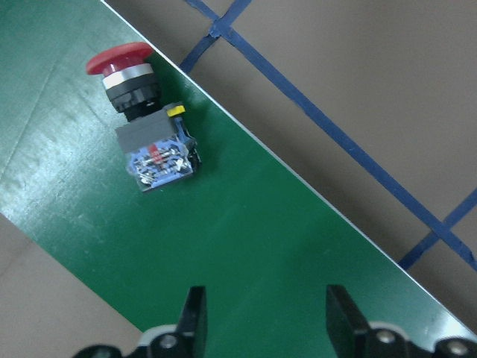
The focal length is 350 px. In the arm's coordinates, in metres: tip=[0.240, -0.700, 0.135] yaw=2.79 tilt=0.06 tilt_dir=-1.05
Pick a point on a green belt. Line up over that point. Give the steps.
Green belt: at (246, 239)
Spot straight below the gripper: (263, 260)
Error right in the image ≈ -0.011 m
Error up in the image ≈ 0.015 m
Image right, in the arm's axes = (cos(yaw), sin(yaw)) = (cos(2.79), sin(2.79)) = (-0.939, 0.344)
Image up, in the arm's axes = (-sin(yaw), cos(yaw)) = (-0.344, -0.939)
Move = error right × image right + error up × image up = -0.011 × (-0.939, 0.344) + 0.015 × (-0.344, -0.939) = (0.005, -0.018) m
Goal = tip + move = (0.240, -0.700) + (0.005, -0.018) = (0.245, -0.718) m
Length of the move = √(0.005² + (-0.018)²) = 0.019 m
Lined up already (within 0.02 m)? 0.019 < 0.02, so yes
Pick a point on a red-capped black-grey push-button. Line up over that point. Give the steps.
Red-capped black-grey push-button: at (150, 131)
Spot straight below the gripper: (263, 260)
Error right in the image ≈ -0.063 m
Error up in the image ≈ 0.084 m
Image right, in the arm's axes = (cos(yaw), sin(yaw)) = (cos(2.79), sin(2.79)) = (-0.939, 0.344)
Image up, in the arm's axes = (-sin(yaw), cos(yaw)) = (-0.344, -0.939)
Move = error right × image right + error up × image up = -0.063 × (-0.939, 0.344) + 0.084 × (-0.344, -0.939) = (0.030, -0.101) m
Goal = tip + move = (0.240, -0.700) + (0.030, -0.101) = (0.270, -0.801) m
Length of the move = √(0.030² + (-0.101)²) = 0.105 m
Lined up already (within 0.02 m)? 0.105 ≥ 0.02, so no
